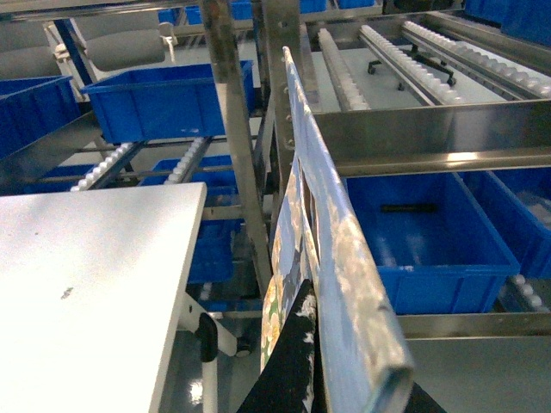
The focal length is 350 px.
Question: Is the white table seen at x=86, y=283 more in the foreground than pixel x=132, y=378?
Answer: no

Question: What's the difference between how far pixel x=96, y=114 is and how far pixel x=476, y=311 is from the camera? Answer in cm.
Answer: 17.9

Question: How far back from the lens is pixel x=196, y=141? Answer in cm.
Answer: 100.3

